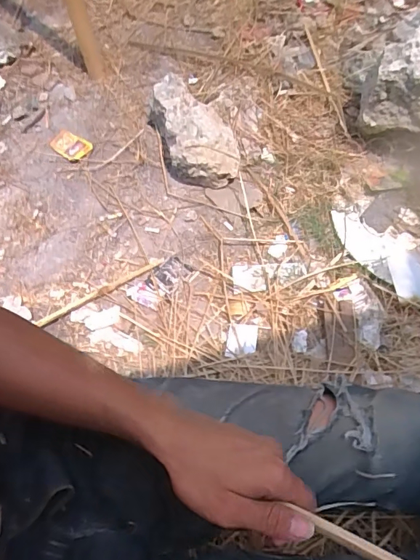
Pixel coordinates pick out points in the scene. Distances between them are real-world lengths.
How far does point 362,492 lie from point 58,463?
30.1cm

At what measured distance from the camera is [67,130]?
111.0cm

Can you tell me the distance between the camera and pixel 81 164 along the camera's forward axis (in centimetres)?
104.9

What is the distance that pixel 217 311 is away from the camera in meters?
0.867

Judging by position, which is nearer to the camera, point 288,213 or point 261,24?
point 288,213

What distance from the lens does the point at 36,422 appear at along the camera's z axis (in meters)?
0.433

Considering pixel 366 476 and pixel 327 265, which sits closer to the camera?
pixel 366 476

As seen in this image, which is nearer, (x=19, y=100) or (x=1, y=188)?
(x=1, y=188)

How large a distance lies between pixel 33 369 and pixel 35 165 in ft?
2.709

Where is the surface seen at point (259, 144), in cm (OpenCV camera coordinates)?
(12.2, -33.4, 106.5)

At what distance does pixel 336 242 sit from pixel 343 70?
1.697 ft

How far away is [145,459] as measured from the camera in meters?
0.470

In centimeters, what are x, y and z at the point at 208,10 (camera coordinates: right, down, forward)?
(-0.6, -83.0, 131.5)

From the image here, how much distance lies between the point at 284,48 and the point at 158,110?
16.28 inches

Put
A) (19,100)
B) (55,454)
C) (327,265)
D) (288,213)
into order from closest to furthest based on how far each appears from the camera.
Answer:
(55,454) < (327,265) < (288,213) < (19,100)

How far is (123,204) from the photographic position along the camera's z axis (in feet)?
3.297

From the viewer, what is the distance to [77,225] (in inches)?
38.48

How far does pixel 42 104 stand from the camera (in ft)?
3.728

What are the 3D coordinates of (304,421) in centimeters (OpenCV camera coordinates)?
(10.0, 14.9, 47.1)

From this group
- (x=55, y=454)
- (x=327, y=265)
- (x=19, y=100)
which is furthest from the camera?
(x=19, y=100)

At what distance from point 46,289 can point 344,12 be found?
112.9 centimetres

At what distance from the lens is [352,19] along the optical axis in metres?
1.246

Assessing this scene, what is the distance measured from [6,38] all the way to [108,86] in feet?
0.980
